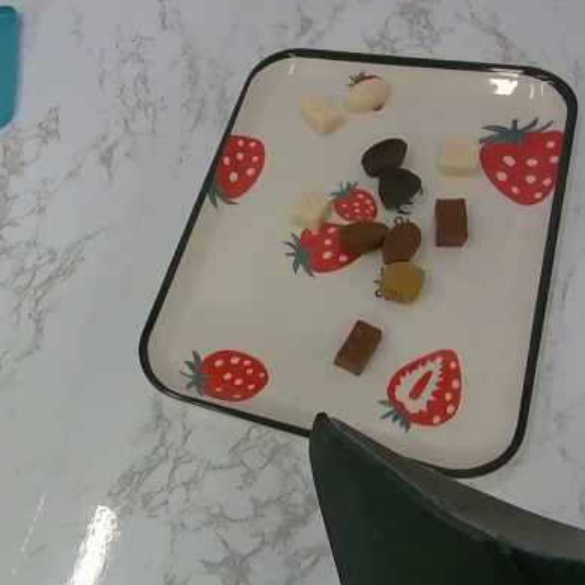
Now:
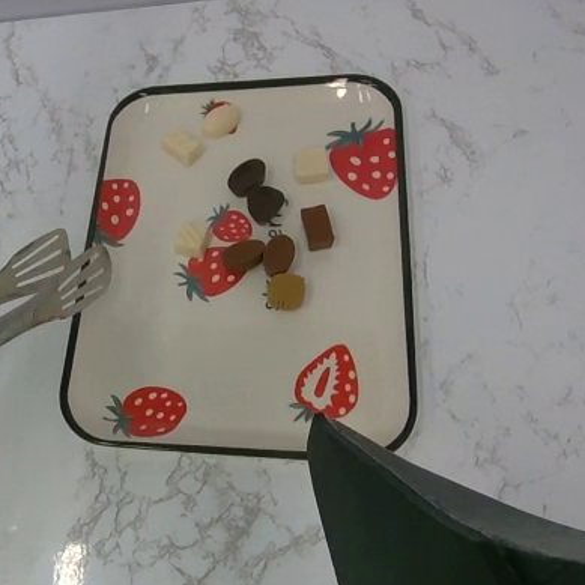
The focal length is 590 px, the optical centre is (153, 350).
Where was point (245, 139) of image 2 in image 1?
[391, 117]
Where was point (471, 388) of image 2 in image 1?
out of view
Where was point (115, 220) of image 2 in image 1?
[233, 177]
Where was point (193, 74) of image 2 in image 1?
[347, 43]
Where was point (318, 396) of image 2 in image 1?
[412, 398]
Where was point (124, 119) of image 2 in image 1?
[264, 77]
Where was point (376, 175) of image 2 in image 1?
[530, 179]
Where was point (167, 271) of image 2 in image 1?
[277, 238]
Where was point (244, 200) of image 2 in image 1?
[375, 181]
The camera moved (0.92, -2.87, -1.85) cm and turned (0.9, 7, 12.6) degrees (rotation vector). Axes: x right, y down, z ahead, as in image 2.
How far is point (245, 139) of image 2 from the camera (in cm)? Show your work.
Match in image 1: (391, 117)
Lens distortion: small
With the camera's turn undone = (391, 117) rotated by (-0.9, -7, -12.6) degrees = (258, 99)
Disparity in y = 99 − 139 = -40 px
Pixels from centre = 99 − 350 = -251 px
Depth = (focal length × move down − pixels from centre × move ahead) ÷ disparity = (590 × (-2.87) − (-251) × (-1.85)) ÷ (-40) = (-1693.3 − 464.35) ÷ (-40) = -2157.65 ÷ (-40) = 53.9 cm
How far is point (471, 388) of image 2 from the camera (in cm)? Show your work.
Match in image 1: out of view, so can't triangulate
Depth by eye ≈ 42.3 cm
